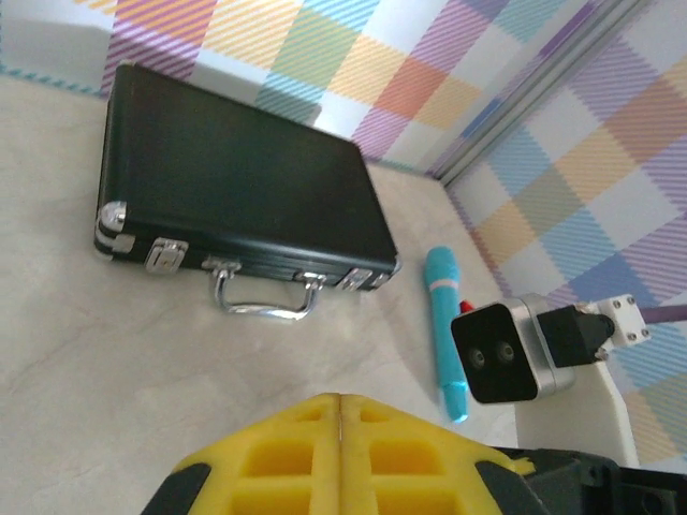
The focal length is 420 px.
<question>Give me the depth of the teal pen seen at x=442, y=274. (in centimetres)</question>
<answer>55.5 centimetres</answer>
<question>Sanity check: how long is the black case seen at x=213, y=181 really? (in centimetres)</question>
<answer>29.1 centimetres</answer>
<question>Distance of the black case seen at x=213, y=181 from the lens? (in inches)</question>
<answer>14.9 inches</answer>
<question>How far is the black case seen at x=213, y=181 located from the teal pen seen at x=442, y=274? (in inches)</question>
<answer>12.6 inches</answer>
